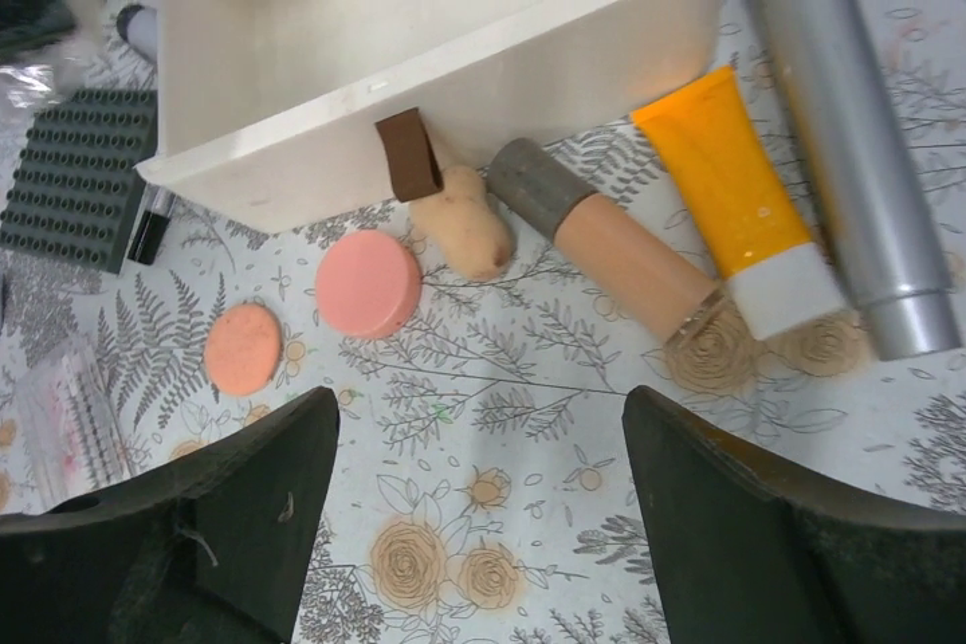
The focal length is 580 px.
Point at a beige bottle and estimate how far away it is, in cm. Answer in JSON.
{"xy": [660, 289], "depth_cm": 22.7}
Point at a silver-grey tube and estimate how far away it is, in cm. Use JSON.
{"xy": [878, 222], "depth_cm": 20.4}
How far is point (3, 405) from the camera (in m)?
0.404
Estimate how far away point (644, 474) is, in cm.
13.1
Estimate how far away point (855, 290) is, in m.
0.210
